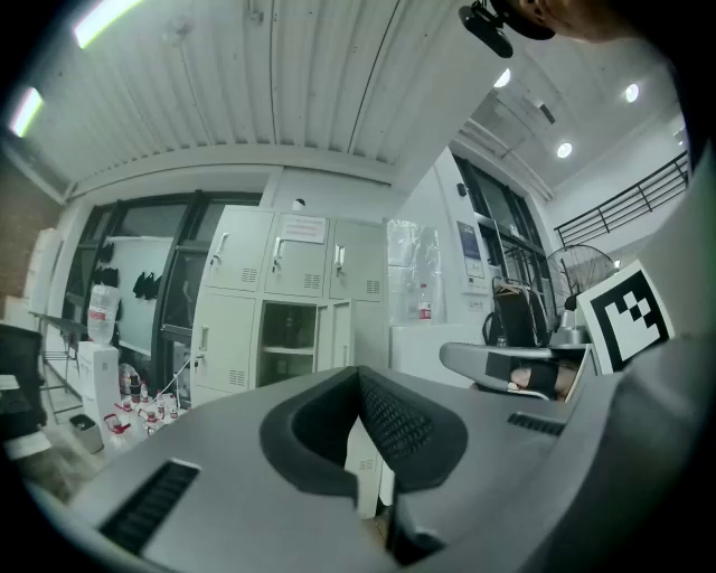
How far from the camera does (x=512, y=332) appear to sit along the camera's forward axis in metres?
1.365

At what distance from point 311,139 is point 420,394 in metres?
2.054

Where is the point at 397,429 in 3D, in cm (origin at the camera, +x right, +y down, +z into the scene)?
(1.9, 6.9, 6.5)

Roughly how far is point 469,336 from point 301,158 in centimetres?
204.7

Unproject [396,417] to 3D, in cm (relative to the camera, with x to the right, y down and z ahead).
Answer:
(1.9, 6.3, 6.8)

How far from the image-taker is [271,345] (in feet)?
2.514

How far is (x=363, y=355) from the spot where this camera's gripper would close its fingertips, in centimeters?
71.0

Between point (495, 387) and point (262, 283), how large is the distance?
0.838 meters

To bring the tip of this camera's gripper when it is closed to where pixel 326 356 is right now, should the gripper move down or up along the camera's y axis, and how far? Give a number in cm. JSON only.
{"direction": "down", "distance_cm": 23.2}

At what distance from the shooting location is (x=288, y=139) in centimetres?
132.0

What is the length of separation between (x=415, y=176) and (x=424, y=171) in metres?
0.105

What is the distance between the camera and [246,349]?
642mm

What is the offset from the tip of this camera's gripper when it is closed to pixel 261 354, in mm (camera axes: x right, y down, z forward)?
(-450, 264, 574)

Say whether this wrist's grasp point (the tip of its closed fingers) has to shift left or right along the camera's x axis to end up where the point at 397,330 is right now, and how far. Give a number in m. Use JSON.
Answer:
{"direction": "right", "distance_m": 0.190}

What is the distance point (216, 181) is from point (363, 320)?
210.3 cm

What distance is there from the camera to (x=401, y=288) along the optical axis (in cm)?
99.9

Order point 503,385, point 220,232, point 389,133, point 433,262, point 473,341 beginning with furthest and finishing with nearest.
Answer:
point 389,133 > point 433,262 > point 473,341 > point 220,232 > point 503,385

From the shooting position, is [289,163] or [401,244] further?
[289,163]

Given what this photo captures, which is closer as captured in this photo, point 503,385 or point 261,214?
point 503,385

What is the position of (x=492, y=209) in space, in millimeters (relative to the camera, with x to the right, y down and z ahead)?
(2735, -1531, 2725)

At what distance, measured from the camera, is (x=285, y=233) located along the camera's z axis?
80.8 cm

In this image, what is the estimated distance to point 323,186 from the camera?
4.934 feet

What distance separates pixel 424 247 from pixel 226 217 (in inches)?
48.64

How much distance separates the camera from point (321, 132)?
1296 millimetres

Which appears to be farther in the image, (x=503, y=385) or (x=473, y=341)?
(x=473, y=341)

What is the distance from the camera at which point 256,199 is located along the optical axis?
1.644 m

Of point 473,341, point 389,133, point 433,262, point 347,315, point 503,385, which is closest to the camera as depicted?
point 503,385
